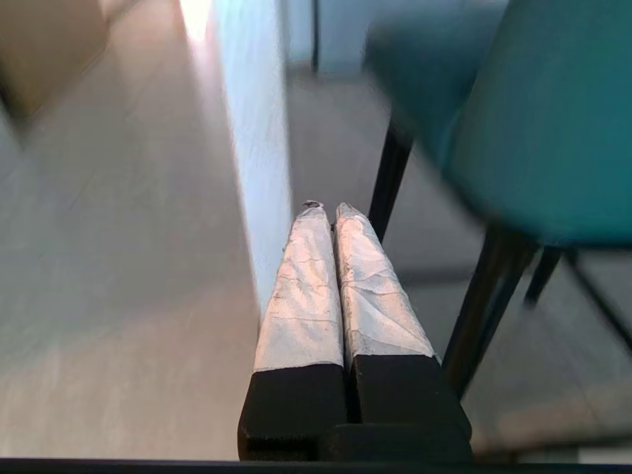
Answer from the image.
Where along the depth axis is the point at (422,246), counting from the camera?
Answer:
113.2cm
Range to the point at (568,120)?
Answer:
25.4cm
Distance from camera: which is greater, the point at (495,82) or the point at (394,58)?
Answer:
The point at (394,58)
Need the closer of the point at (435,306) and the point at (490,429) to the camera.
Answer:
The point at (490,429)
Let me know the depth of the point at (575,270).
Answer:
81.1cm
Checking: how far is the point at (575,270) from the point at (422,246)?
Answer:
38.0cm
